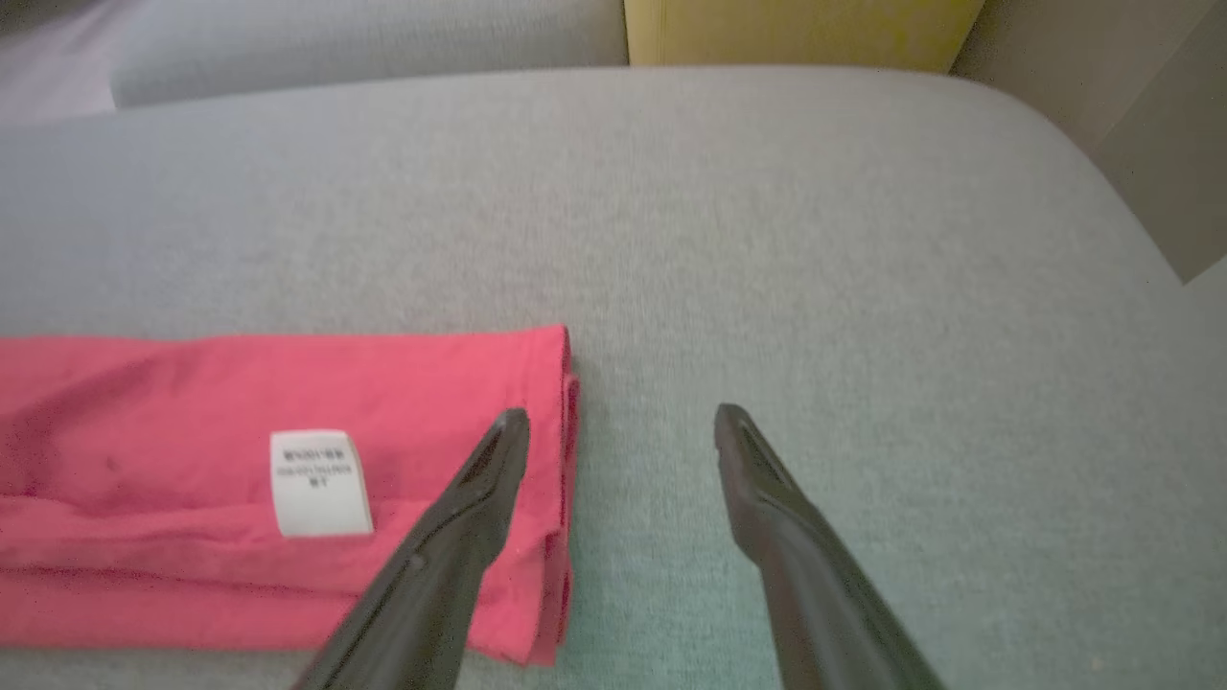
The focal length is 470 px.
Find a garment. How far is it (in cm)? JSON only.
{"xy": [150, 562], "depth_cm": 14.1}
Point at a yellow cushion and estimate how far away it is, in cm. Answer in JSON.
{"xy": [905, 34], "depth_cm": 40.0}
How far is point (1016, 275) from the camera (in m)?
0.217
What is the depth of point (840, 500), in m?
0.168
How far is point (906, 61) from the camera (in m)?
0.420
